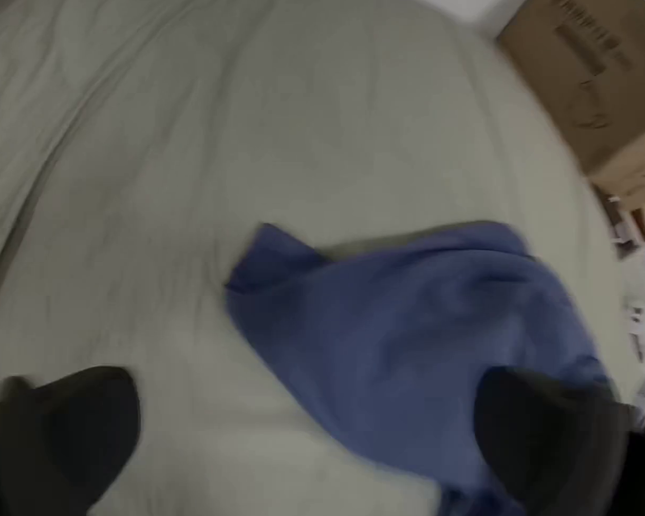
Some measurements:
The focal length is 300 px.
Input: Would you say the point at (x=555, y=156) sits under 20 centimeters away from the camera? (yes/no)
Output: No.
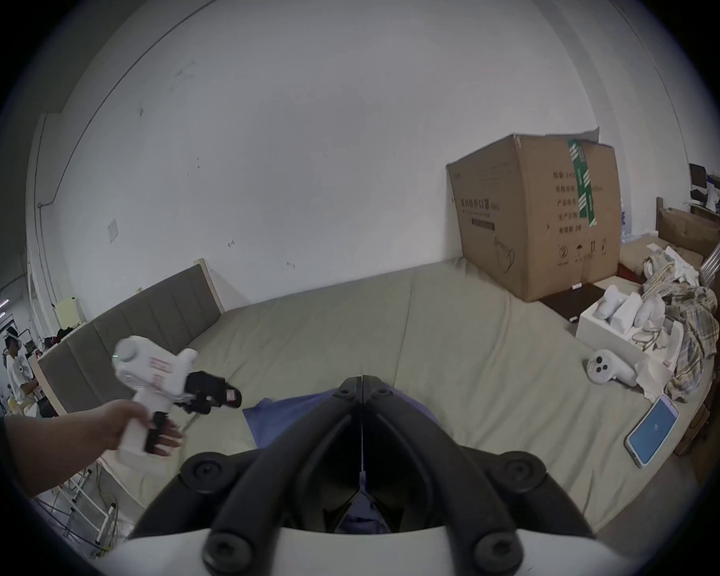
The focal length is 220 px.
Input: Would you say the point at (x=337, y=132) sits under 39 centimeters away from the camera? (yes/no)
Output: No.
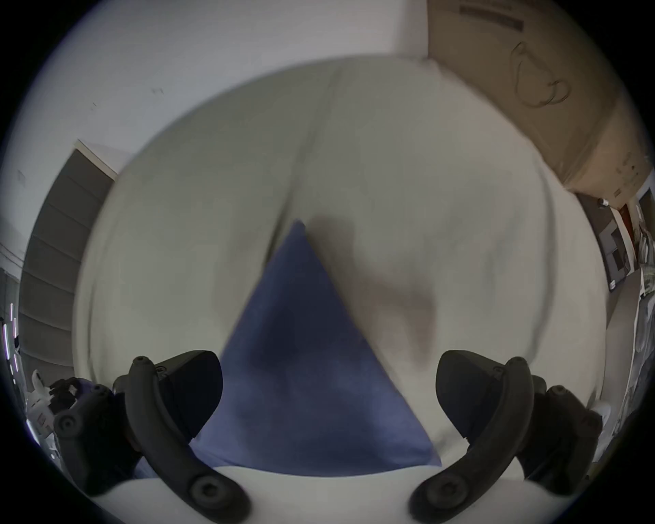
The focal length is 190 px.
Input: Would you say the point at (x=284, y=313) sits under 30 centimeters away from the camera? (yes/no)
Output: Yes.
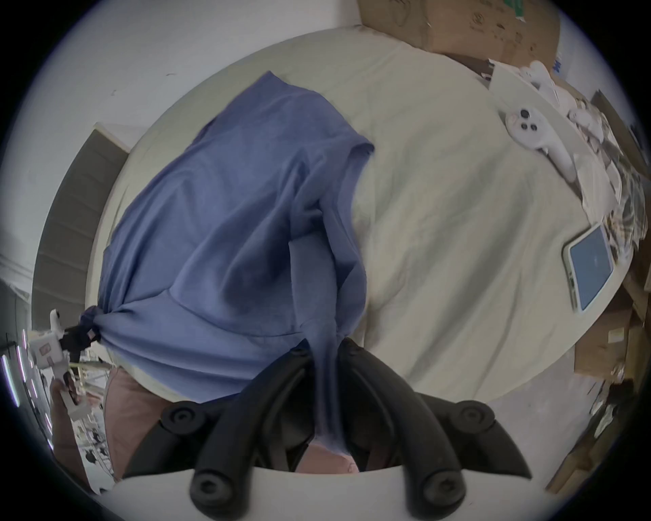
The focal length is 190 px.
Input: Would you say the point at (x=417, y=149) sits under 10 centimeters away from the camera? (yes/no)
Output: No.
